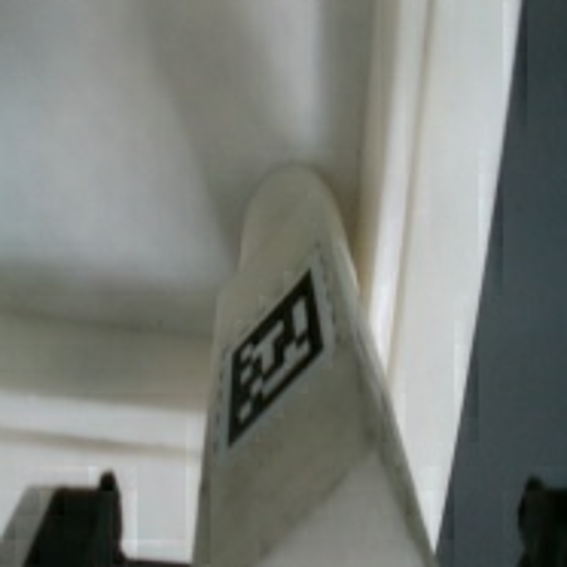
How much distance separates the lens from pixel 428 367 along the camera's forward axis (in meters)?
0.14

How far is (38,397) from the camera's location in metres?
0.13

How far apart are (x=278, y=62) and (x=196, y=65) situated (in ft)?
0.08

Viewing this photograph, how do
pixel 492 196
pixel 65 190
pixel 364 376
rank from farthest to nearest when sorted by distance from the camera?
pixel 65 190, pixel 492 196, pixel 364 376

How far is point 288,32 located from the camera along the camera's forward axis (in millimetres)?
139

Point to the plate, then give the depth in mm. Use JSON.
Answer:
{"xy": [96, 114], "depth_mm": 142}

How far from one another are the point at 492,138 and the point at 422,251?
0.02 m

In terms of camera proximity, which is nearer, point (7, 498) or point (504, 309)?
point (7, 498)

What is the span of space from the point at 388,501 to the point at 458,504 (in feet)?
0.44

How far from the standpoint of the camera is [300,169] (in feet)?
0.48

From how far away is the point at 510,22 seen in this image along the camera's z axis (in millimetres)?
115

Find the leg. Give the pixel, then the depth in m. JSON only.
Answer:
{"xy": [303, 358], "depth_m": 0.085}

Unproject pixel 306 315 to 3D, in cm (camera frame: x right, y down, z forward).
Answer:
(0.4, 0.3, 9.3)

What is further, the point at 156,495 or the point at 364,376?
the point at 156,495

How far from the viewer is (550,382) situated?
6.79 inches

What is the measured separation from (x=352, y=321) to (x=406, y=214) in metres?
0.05

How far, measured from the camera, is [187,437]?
13.9 centimetres

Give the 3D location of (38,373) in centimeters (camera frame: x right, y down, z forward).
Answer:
(-6.9, 1.4, 13.7)

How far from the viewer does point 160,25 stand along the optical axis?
5.41 inches
